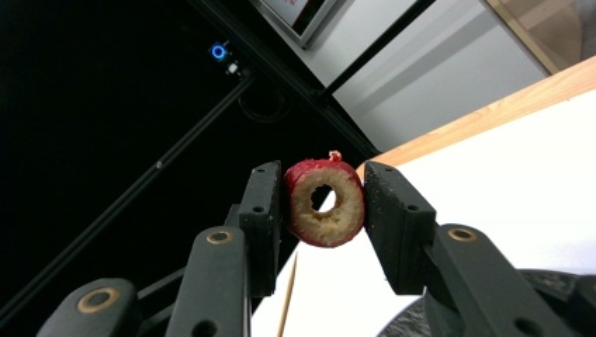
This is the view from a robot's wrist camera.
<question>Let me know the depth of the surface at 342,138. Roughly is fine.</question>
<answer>154 cm</answer>
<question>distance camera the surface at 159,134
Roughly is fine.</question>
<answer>132 cm</answer>
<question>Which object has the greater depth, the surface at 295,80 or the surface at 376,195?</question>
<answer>the surface at 295,80</answer>
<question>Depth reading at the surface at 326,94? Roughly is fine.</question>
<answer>148 cm</answer>
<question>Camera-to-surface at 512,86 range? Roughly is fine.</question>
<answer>124 cm</answer>
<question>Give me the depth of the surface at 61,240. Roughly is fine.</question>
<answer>110 cm</answer>
